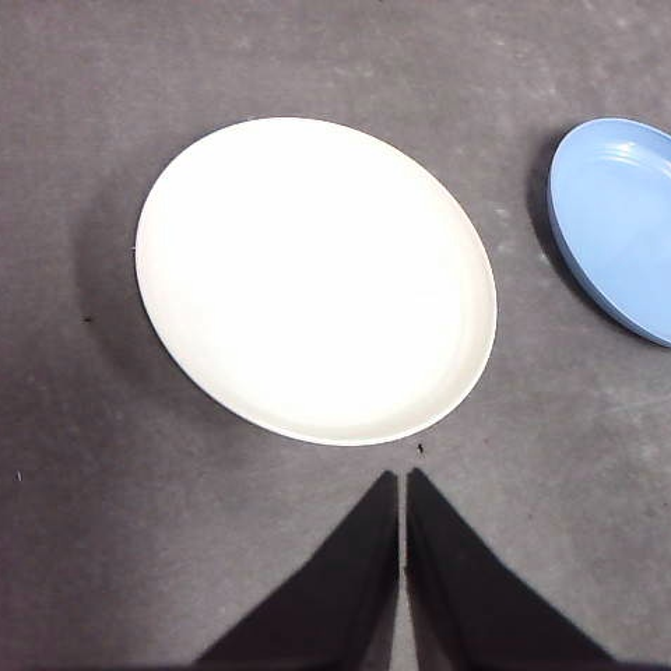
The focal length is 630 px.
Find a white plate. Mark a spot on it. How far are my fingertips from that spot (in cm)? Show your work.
Where the fingertips would meet: pixel (408, 489), depth ≈ 12.3 cm
White plate: pixel (313, 278), depth ≈ 37.6 cm
Ahead = object depth − fingertip depth = 37.6 − 12.3 = 25.3 cm
Right of the fingertips ≈ -5.4 cm
Down from the fingertips ≈ -6.4 cm
Straight-line distance = √(ahead² + right² + down²) = √(25.3² + (-5.4)² + (-6.4)²) = 26.6 cm
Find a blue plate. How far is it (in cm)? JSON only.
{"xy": [659, 231], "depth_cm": 51.5}
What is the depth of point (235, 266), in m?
0.358
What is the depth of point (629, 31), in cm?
63.5
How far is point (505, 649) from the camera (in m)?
0.068
